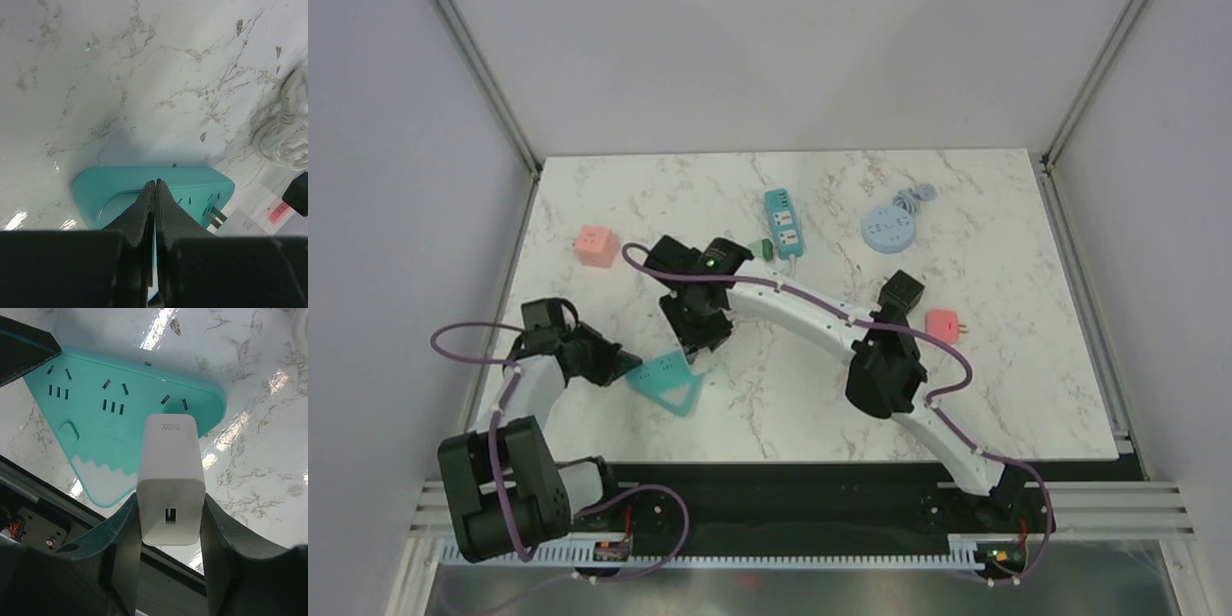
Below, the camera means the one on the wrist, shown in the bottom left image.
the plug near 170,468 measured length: 7.4 cm
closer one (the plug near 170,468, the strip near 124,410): the plug
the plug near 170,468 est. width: 3.0 cm
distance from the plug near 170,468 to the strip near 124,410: 7.5 cm
